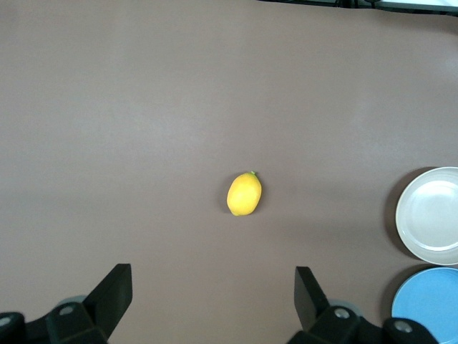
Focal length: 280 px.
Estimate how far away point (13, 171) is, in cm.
60.4
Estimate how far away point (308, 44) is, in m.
0.561
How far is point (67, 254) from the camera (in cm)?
60.9
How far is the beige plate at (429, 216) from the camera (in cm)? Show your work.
Actual span ≈ 18.2 cm
Opposite edges: (426, 171), (426, 261)
Span in the image = 261 − 171 = 90 px
Depth = focal length × actual span / span in the image = 280 × 18.2 / 90 = 56.6 cm
